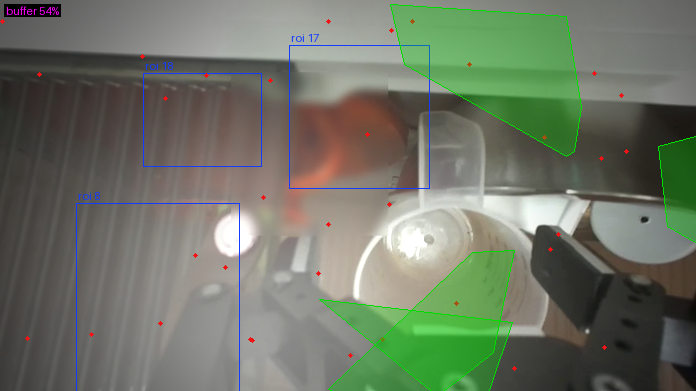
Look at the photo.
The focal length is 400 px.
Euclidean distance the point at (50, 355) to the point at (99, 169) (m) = 0.069
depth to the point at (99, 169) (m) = 0.151
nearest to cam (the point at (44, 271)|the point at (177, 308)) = point at (177, 308)
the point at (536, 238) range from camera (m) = 0.159
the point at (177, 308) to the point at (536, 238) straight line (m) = 0.135
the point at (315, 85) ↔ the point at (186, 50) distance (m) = 0.046
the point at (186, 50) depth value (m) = 0.140
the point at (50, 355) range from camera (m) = 0.143
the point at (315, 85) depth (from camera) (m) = 0.144
